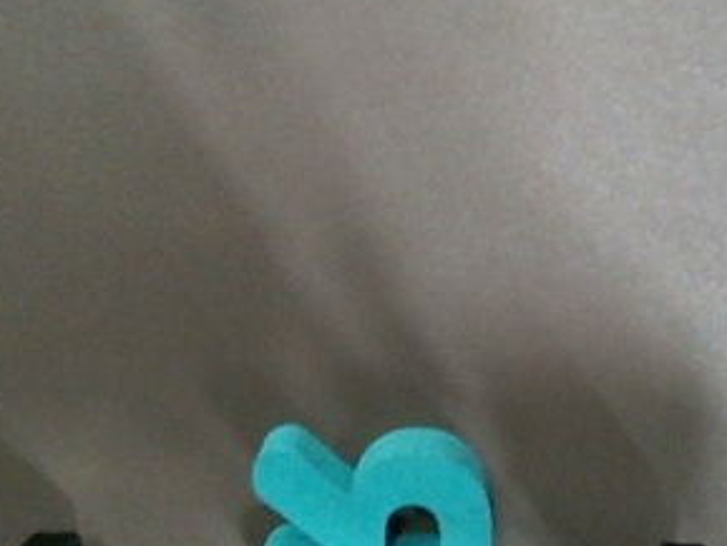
Operator: From where this photo was taken, how far away is the teal letter at (373,519)?
Robot: roughly 14.1 centimeters
Operator: What's the depth to pixel (328,74)?
Robot: roughly 13.0 centimeters
Operator: camera to pixel (514,285) distance pls
Robot: roughly 13.7 centimeters
Operator: Please tell me the depth of pixel (401,240) as seen from the camera.
Robot: roughly 13.6 centimeters
